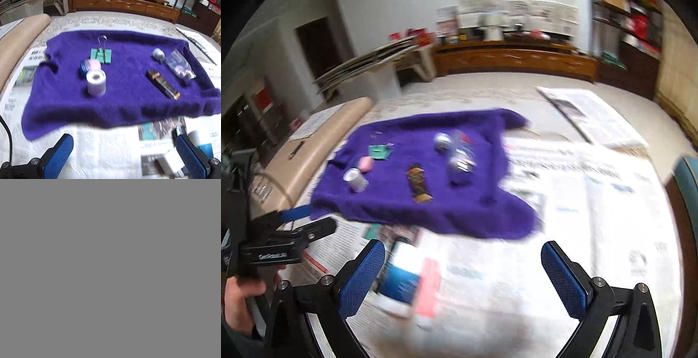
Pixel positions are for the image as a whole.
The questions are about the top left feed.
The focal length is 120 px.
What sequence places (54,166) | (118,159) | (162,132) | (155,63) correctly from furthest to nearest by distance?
1. (155,63)
2. (162,132)
3. (118,159)
4. (54,166)

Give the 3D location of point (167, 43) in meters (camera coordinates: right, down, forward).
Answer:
(0.151, -0.131, 0.295)

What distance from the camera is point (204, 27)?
175.3cm

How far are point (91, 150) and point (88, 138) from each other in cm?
1.7

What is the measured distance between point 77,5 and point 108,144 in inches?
82.41

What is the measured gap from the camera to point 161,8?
1579mm

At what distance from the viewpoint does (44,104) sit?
0.14 meters

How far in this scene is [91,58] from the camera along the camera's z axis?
238 millimetres

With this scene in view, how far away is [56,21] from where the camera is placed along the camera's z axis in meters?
0.41

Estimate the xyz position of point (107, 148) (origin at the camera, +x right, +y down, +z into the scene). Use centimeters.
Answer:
(-0.6, 7.7, 14.8)

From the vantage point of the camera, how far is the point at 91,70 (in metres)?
0.19

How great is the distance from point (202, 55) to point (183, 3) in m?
2.04

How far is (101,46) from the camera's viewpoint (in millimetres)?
279

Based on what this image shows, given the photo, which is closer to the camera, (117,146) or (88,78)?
(117,146)

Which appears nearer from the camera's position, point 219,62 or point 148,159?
point 148,159

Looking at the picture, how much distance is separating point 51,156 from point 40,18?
46.5cm

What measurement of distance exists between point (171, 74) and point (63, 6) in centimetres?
198.1

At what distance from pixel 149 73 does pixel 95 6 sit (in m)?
1.93

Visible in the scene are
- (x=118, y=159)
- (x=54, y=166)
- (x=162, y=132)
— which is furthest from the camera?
(x=162, y=132)

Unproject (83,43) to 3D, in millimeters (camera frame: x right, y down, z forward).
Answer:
(-65, -110, 274)

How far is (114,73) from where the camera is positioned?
0.743ft

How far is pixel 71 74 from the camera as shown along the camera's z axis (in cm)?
22.0

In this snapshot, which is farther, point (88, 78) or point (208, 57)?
point (208, 57)
